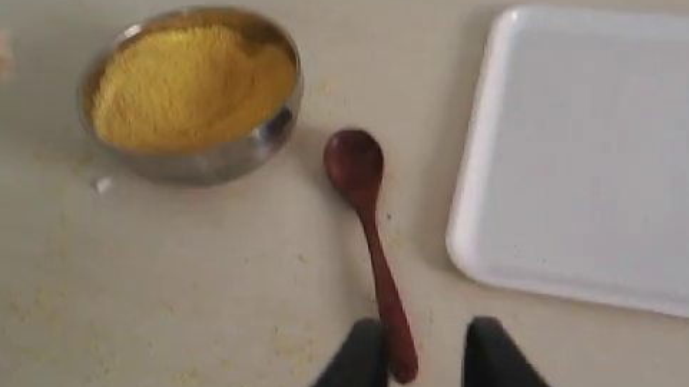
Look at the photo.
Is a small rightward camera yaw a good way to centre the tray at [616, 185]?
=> yes
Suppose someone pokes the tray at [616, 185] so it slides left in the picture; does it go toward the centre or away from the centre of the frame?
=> toward the centre
